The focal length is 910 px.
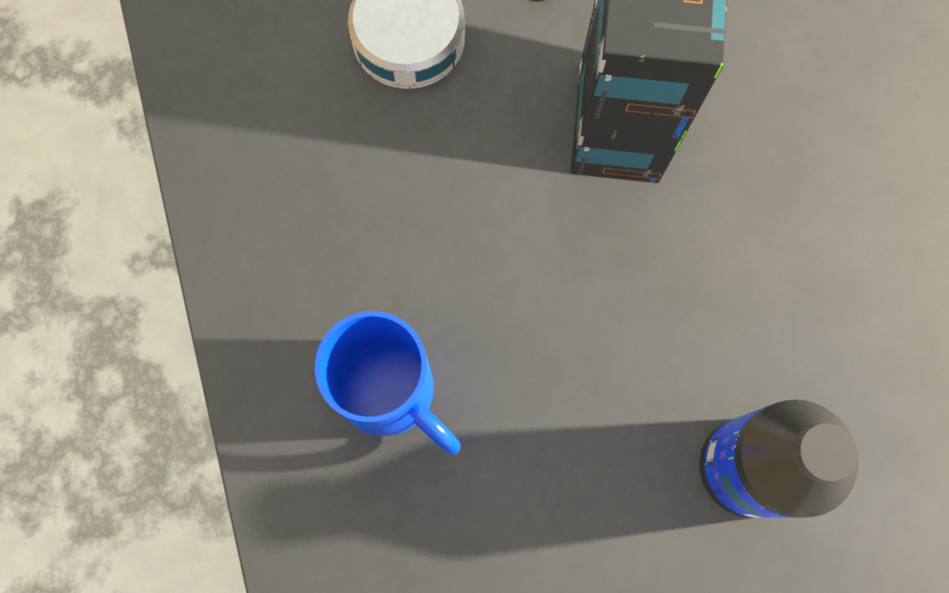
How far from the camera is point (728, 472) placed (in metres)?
0.548

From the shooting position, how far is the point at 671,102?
1.771 feet

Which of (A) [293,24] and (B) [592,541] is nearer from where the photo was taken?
(B) [592,541]

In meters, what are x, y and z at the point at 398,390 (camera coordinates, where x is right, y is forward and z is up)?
(-0.052, 0.624, -0.065)

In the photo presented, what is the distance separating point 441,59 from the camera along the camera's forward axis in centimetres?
65.4

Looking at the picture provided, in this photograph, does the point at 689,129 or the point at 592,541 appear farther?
the point at 689,129

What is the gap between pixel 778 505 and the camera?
1.670 feet

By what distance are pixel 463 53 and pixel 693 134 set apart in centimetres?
18.3

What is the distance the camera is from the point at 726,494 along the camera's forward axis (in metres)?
0.571

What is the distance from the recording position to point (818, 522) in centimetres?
60.7

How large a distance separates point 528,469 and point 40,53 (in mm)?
1224

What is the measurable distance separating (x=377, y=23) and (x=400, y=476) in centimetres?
32.3

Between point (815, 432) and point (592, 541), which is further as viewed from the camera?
point (592, 541)

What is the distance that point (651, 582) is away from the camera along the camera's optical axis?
23.56 inches

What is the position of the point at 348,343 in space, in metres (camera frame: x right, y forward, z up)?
(-0.082, 0.588, -0.031)

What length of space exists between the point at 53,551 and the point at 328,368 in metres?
0.919

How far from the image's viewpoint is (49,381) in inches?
52.34
